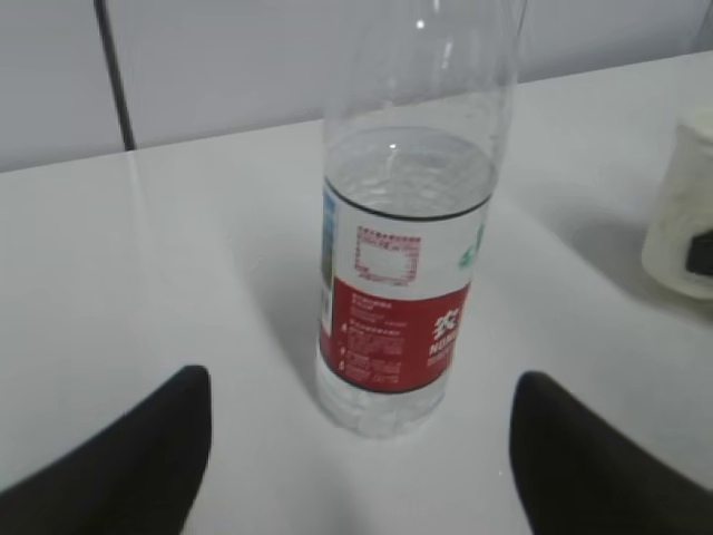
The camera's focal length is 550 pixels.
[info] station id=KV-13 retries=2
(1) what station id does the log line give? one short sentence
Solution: the station id is KV-13.
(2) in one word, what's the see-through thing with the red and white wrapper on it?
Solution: bottle
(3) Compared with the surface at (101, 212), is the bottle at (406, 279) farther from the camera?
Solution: no
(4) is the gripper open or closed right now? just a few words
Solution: it's open
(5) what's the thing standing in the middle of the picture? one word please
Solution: bottle
